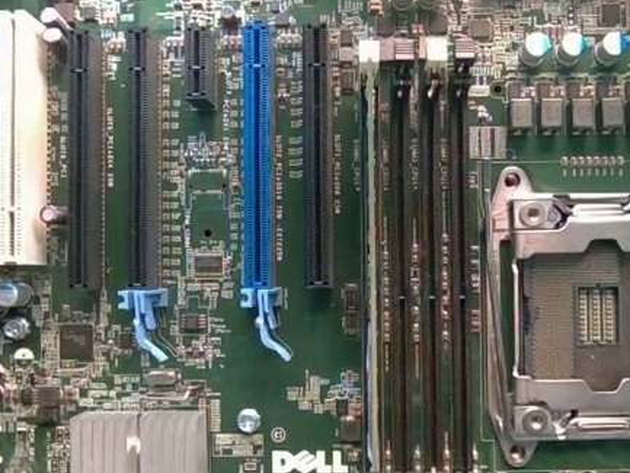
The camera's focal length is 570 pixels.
### Taking 0.4 m as the threshold, is point (x=249, y=451) beyond it from the camera? (Y/N)
N.

### What's the as-the-crow-flies distance from point (x=249, y=451) to point (x=86, y=41)?
0.154 m.

### Please tell me the depth of point (x=429, y=77) as seen from the camera.
0.195 m.

### So how far away from us is point (x=480, y=53) in this picture?
0.204 m.

